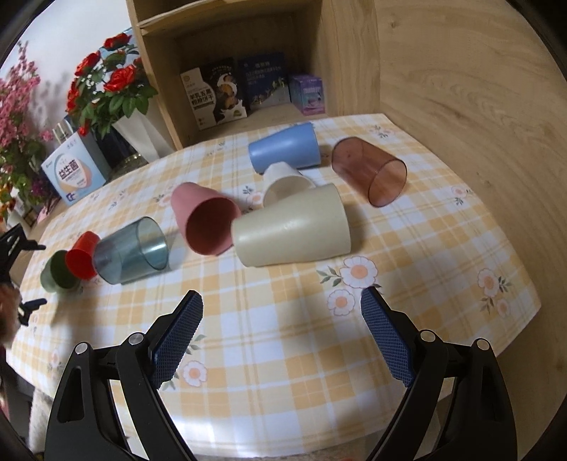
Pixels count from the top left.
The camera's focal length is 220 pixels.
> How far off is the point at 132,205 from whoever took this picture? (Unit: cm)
38 cm.
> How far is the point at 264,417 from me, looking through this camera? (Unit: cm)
14 cm.
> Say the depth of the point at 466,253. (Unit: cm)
20 cm.
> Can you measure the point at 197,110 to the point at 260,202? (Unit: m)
0.53 m.
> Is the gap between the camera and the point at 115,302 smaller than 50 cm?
Yes.
